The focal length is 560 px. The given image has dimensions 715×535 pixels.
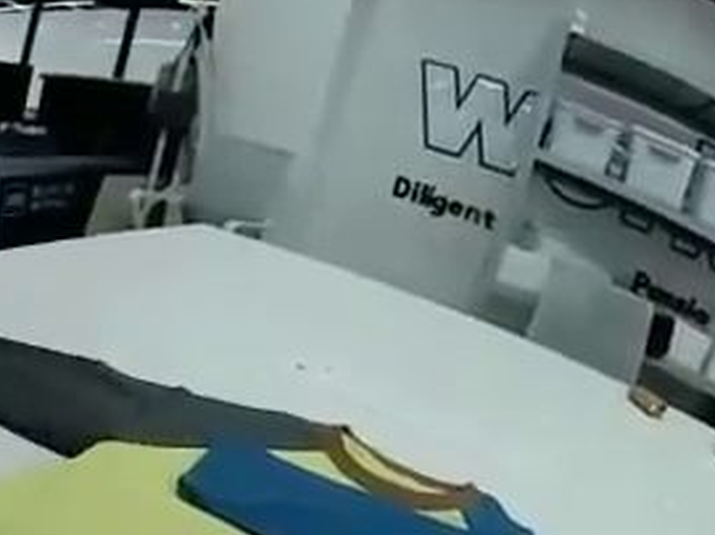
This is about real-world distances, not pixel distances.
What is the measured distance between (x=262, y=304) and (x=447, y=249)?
208.2 centimetres

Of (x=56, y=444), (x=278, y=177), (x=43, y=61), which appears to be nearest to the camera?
(x=56, y=444)

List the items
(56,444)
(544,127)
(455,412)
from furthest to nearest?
(544,127) → (455,412) → (56,444)

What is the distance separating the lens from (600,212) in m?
2.578

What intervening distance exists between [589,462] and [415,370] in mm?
248

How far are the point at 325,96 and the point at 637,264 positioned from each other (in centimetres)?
169.2

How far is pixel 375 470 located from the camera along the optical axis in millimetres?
414

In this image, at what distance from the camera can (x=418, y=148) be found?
108.49 inches

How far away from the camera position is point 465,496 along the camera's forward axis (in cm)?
41.3

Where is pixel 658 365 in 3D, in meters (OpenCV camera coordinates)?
(1.191, 0.307, 1.942)

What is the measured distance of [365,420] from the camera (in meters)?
0.513

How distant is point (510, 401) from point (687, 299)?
233.5 cm

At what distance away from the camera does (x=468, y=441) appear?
54.0cm

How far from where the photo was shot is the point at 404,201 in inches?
110.05

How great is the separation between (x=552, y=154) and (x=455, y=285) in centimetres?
97.3

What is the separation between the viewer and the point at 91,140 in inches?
109.08

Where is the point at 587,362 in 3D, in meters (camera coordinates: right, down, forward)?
(0.822, 0.294, 1.846)

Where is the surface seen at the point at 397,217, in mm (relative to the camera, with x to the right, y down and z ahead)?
(202, -255, 2809)

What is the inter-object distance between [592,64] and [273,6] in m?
1.497

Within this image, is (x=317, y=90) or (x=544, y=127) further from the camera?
(x=317, y=90)

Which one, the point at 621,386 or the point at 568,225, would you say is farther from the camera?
the point at 568,225

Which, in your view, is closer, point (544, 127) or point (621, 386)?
point (621, 386)

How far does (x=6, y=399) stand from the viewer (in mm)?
346
